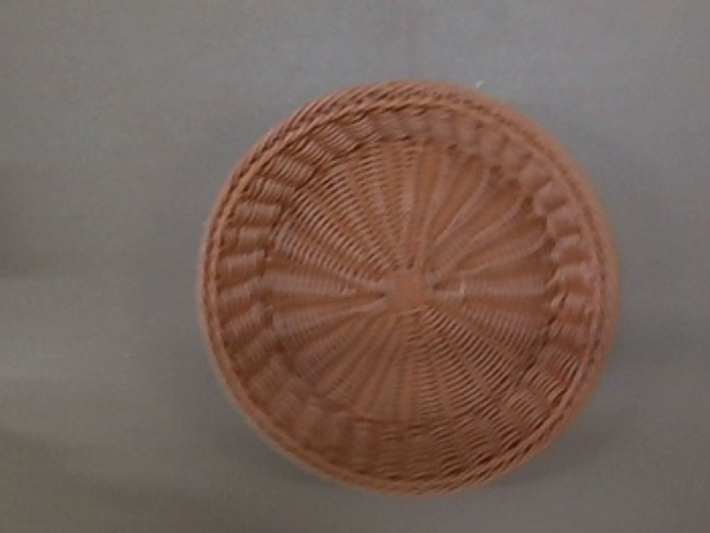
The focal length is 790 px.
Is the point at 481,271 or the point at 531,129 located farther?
the point at 481,271

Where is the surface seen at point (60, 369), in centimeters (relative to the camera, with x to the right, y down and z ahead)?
(-23.2, 8.3, 65.1)

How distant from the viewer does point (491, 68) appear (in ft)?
1.894

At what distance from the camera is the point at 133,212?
626 mm

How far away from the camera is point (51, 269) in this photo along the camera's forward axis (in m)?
0.640

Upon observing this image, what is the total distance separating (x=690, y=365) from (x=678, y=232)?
0.104m

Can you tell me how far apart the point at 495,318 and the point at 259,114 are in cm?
23.1

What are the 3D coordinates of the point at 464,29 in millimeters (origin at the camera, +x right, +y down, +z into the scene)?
(80, -170, 577)

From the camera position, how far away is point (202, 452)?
64.5 centimetres

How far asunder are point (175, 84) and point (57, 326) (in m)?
0.210

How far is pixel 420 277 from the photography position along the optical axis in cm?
59.0

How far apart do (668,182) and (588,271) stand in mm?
101

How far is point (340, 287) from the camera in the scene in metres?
0.600

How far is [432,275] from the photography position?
0.589 m

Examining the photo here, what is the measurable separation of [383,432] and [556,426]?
5.31 inches

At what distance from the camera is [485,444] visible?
0.576 metres

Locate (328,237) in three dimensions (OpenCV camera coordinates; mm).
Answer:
(-18, -21, 596)

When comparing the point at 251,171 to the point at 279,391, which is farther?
the point at 279,391

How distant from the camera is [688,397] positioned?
588 mm

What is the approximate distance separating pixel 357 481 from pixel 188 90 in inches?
12.29

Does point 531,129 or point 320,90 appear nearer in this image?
point 531,129
